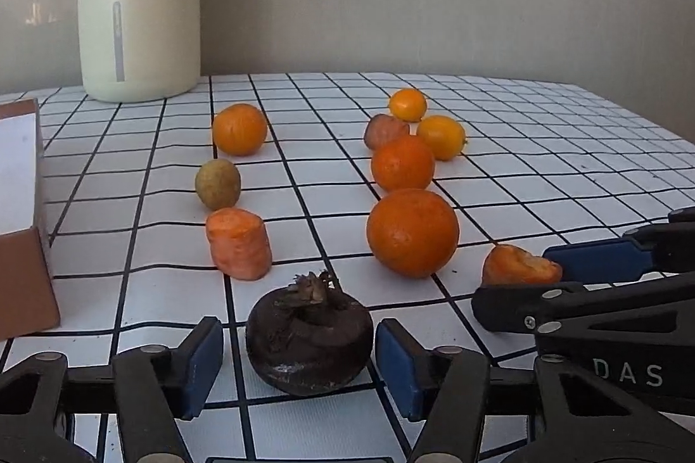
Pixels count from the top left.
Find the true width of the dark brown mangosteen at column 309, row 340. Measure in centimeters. 4.1
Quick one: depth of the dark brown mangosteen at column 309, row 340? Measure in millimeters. 140
